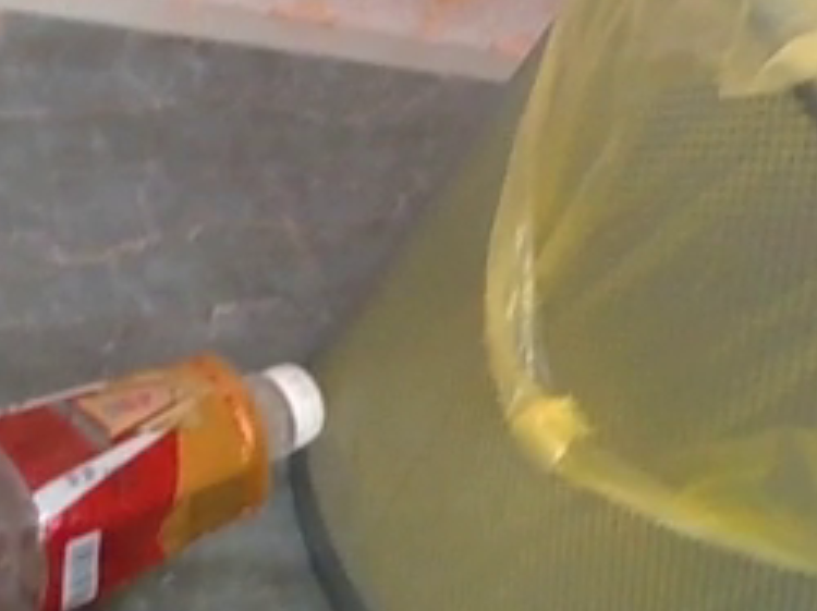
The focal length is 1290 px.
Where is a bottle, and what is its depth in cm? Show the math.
Location: (73, 491)
Endpoints: (95, 386), (170, 553)
Span in pixels = sqrt((170 - 95)**2 + (553 - 386)**2) = 183 px
Physical span ~ 5.6 cm
Depth = focal length * physical span / span in pixels = 1290 * 5.6 / 183 = 39.5 cm
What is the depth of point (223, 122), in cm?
58.8
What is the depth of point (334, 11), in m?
0.689
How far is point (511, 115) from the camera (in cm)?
38.0
